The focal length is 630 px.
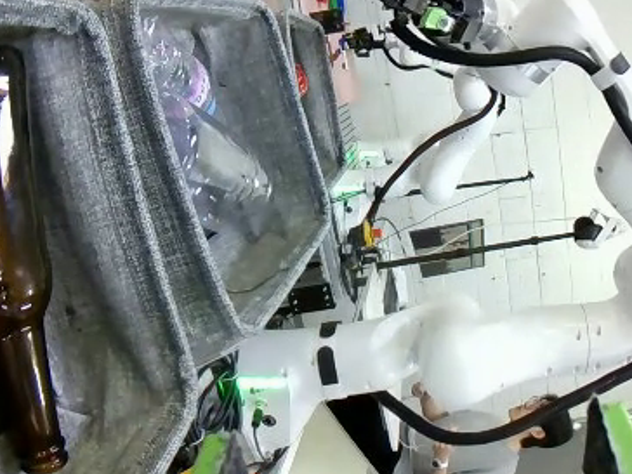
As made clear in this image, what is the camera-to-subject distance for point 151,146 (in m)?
0.321

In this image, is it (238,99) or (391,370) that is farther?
(391,370)

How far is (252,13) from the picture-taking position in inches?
21.53

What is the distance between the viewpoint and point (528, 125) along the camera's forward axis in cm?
327.9

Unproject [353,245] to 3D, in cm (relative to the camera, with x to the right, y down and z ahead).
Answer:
(13.3, 3.1, 227.0)

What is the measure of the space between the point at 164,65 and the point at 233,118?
9.7cm

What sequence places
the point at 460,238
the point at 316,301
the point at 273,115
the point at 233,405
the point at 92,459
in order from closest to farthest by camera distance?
1. the point at 92,459
2. the point at 273,115
3. the point at 233,405
4. the point at 316,301
5. the point at 460,238

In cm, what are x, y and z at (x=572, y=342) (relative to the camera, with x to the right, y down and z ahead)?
(33.7, 14.0, 77.7)

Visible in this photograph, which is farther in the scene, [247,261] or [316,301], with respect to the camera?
[316,301]

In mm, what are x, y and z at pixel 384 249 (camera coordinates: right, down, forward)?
(301, 53, 2768)

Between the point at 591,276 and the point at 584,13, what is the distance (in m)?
2.969

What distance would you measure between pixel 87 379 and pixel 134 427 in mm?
41

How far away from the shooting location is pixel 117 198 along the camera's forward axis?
31.0 centimetres

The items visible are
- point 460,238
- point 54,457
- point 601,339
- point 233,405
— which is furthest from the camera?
point 460,238

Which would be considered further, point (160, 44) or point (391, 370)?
point (391, 370)

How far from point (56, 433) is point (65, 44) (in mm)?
184

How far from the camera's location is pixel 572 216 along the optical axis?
3.350 meters

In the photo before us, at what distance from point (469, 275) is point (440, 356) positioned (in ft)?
8.945

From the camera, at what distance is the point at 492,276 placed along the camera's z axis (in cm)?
343.6

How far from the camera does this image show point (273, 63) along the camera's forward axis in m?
0.579

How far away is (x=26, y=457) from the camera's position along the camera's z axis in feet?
0.859

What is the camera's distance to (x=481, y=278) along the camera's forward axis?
3448mm

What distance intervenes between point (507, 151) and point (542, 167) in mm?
217
